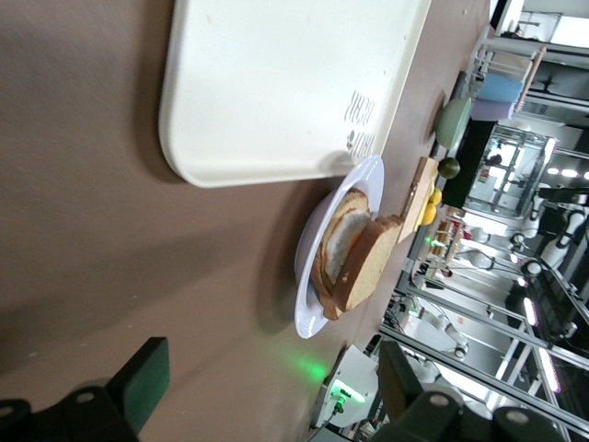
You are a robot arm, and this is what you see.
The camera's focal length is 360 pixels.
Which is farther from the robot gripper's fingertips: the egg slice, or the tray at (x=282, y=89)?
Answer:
egg slice
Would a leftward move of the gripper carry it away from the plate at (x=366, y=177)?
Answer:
Yes
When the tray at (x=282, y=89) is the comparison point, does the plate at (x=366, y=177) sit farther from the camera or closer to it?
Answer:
farther
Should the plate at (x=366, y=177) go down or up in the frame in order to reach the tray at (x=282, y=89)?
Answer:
up
